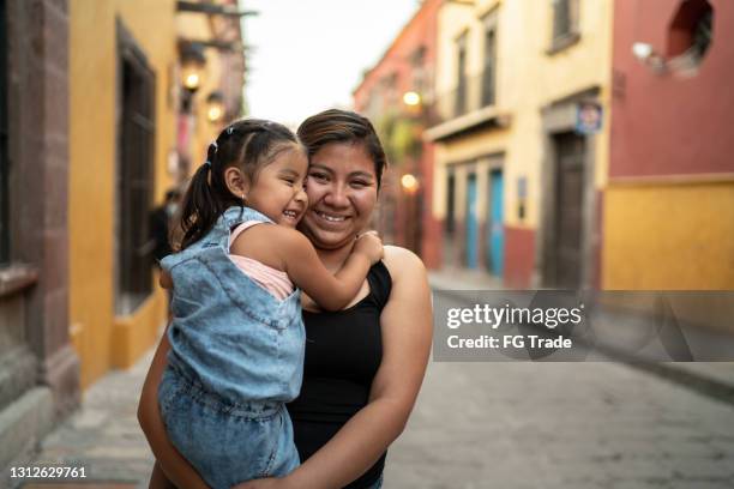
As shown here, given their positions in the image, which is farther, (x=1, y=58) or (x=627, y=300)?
(x=627, y=300)

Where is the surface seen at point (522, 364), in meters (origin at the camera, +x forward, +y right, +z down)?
(7.99, 1.51, 1.17)

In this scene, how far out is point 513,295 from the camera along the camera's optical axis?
11.0 ft

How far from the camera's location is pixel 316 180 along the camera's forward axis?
191cm

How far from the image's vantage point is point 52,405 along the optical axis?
15.7 ft

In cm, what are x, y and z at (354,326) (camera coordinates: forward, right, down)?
(179, -3, 18)

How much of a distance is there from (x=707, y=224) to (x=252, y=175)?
777cm

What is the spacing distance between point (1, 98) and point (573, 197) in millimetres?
10402

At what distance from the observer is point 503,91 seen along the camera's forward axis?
16.4 m

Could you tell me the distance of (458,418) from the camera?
5625 mm

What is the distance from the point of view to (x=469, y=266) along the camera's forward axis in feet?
65.6

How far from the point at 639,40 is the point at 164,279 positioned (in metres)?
9.61

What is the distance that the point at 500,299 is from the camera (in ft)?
11.3

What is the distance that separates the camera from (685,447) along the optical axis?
16.1 ft

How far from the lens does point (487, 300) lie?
3678mm

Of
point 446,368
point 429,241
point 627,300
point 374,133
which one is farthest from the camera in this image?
point 429,241

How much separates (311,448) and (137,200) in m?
7.10

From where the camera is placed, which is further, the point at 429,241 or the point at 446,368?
the point at 429,241

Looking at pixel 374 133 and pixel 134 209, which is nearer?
pixel 374 133

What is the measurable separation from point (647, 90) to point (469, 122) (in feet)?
26.3

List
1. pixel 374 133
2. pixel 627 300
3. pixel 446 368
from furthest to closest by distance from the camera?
pixel 627 300 → pixel 446 368 → pixel 374 133

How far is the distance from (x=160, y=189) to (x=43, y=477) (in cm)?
625

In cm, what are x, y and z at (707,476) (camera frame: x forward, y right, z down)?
(436, 180, 123)
